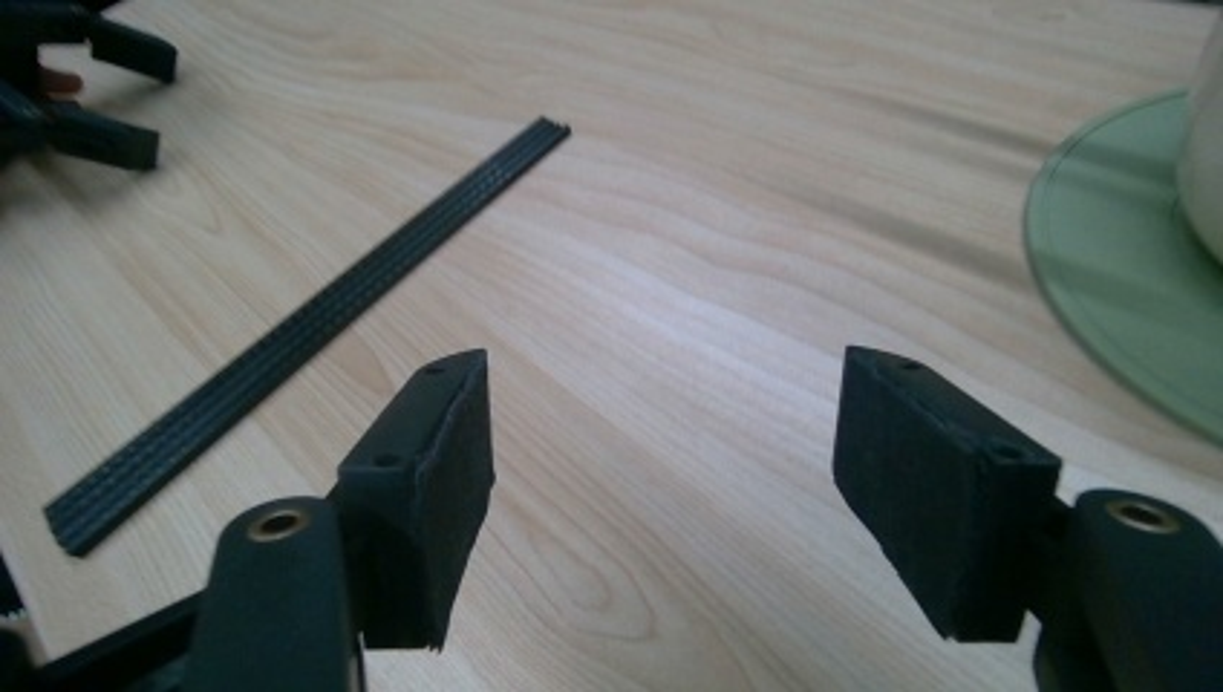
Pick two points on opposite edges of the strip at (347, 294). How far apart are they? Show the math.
Actual span ≈ 24.1 cm
Edges: (55, 539), (555, 122)
Span in the image = √((555 − 55)² + (539 − 122)²) = 651 px
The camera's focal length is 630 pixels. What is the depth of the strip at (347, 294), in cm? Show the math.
Distance = focal length × actual span / span in the image = 630 × 24.1 / 651 = 23.3 cm
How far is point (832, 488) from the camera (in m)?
0.170
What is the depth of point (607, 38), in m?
0.318
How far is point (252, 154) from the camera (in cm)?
31.8
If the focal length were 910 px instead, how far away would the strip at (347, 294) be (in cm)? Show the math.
Distance = focal length × actual span / span in the image = 910 × 24.1 / 651 = 33.7 cm
